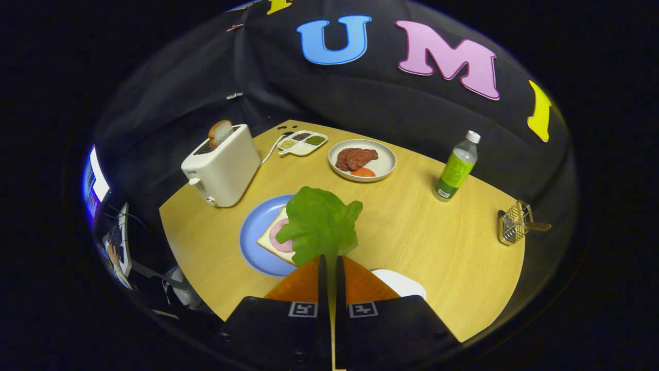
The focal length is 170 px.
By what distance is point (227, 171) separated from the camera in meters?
0.353

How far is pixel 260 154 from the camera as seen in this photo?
0.583 metres

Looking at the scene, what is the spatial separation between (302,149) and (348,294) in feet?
1.807

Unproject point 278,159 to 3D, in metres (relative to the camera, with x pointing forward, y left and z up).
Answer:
(0.554, 0.192, 0.130)

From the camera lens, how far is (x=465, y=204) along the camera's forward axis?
1.217 ft

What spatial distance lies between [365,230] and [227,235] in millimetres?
330

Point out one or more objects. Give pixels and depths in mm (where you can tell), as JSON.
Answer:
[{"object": "wire basket", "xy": [512, 223]}, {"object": "white plate", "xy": [383, 164], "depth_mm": 493}, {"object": "green-labelled bottle", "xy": [456, 167], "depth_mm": 303}, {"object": "white tray", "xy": [402, 282], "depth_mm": 239}, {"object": "blue plate", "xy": [253, 237], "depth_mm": 313}, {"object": "small divided dish", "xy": [302, 142], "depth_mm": 591}]

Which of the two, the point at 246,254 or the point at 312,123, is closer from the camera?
the point at 246,254

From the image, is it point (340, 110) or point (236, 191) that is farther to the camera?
point (340, 110)

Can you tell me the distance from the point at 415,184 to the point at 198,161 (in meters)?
0.557

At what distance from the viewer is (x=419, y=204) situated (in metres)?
0.384

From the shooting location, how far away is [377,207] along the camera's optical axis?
390 millimetres

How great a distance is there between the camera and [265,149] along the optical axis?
0.609 metres

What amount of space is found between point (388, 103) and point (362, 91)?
0.113 m

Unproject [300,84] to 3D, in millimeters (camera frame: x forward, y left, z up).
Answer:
(630, 159, 583)

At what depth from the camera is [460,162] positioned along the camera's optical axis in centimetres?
28.9

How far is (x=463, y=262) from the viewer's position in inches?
10.11

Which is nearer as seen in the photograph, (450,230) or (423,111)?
(450,230)
